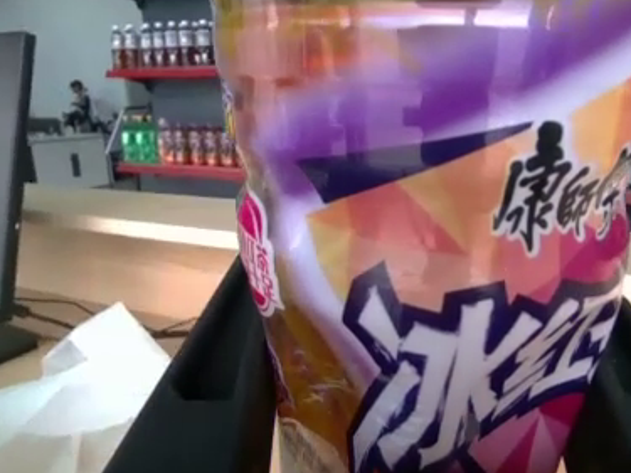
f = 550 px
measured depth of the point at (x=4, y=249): 56.1 cm
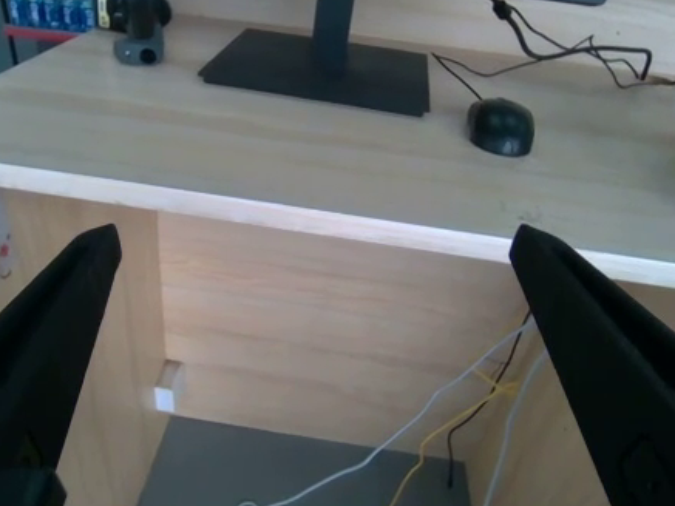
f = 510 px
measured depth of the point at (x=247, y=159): 36.1 cm
